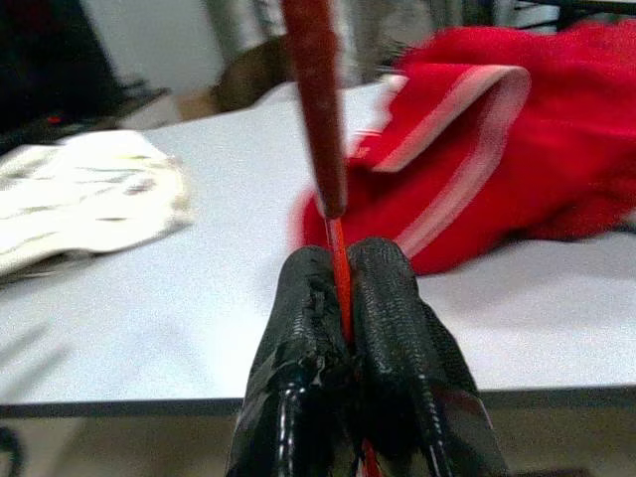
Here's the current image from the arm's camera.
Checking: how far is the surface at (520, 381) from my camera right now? 8 in.
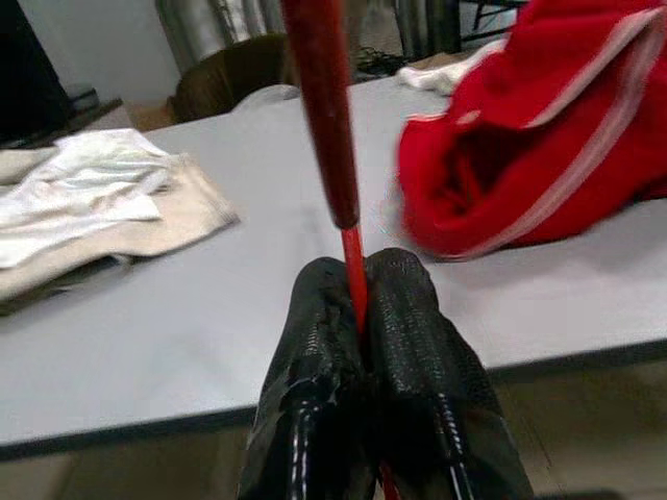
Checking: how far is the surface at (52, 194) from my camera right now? 14 in.
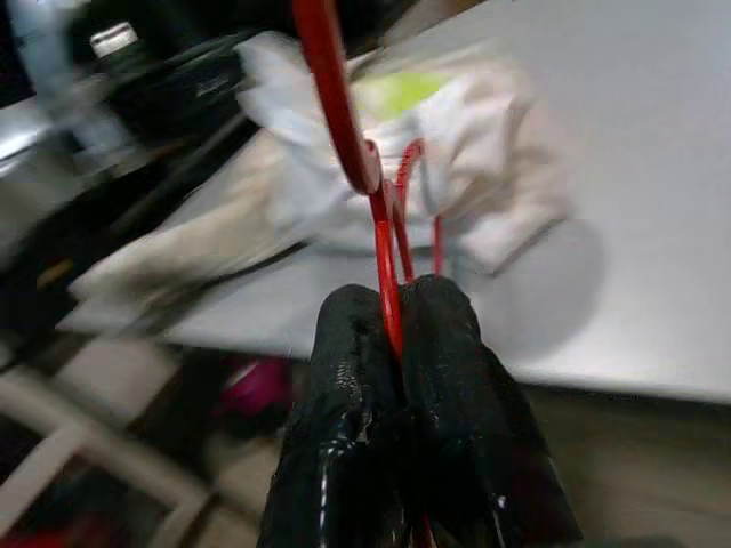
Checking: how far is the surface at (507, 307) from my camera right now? 9 in.
